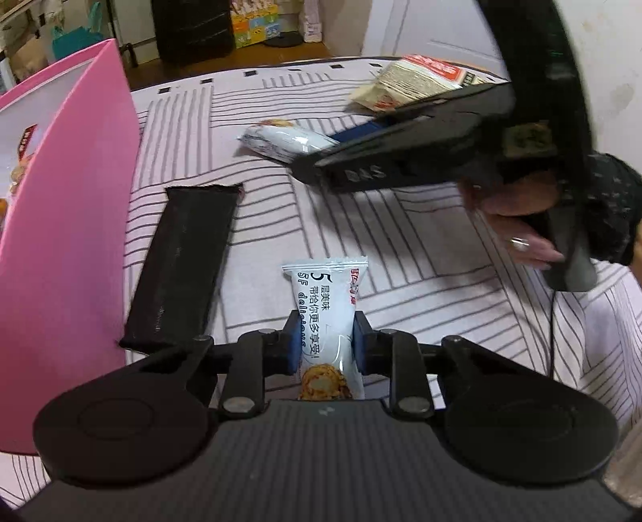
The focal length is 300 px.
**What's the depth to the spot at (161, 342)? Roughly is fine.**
140 mm

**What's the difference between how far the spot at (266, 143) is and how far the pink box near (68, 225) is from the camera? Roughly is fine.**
104 mm

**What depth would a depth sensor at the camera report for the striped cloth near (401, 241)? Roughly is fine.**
202 mm

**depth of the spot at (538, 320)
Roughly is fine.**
181 mm

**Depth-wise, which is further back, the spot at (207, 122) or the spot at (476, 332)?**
the spot at (207, 122)

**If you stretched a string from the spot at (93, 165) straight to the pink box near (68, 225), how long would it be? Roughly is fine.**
53 mm

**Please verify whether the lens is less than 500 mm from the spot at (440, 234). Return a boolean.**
true

